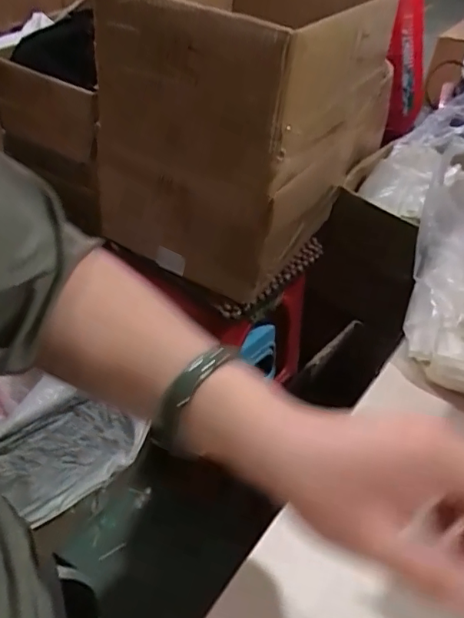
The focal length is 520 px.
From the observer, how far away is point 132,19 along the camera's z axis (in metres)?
0.693

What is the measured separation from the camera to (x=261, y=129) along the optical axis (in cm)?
61.6

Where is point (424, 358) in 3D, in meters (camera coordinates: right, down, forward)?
(0.192, 0.049, 0.528)

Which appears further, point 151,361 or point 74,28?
point 74,28

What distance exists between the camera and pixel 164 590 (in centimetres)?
98.3

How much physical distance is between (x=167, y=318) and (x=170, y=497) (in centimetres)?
81.1

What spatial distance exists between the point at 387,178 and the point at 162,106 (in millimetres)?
473

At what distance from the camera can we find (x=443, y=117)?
1082 mm

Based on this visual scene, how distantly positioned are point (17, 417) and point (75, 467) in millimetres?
230

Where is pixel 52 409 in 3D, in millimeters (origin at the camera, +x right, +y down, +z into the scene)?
(-237, 132, 690)

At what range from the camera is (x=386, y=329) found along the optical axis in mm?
1002

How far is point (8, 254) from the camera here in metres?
0.295

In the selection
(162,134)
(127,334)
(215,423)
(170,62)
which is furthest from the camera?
(162,134)

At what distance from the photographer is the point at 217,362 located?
1.020 ft

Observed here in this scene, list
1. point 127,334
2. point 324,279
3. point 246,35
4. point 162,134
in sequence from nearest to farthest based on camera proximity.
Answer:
point 127,334 → point 246,35 → point 162,134 → point 324,279

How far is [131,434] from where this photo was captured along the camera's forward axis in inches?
35.26

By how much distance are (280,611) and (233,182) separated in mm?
495

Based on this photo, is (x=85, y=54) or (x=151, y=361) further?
(x=85, y=54)

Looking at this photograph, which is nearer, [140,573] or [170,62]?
[170,62]

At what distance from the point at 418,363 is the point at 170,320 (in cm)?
30.4

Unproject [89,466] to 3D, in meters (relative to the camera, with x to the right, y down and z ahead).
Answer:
(-0.234, 0.258, 0.864)

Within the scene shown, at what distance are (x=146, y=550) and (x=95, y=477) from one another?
0.751 feet

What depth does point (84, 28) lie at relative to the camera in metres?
0.978
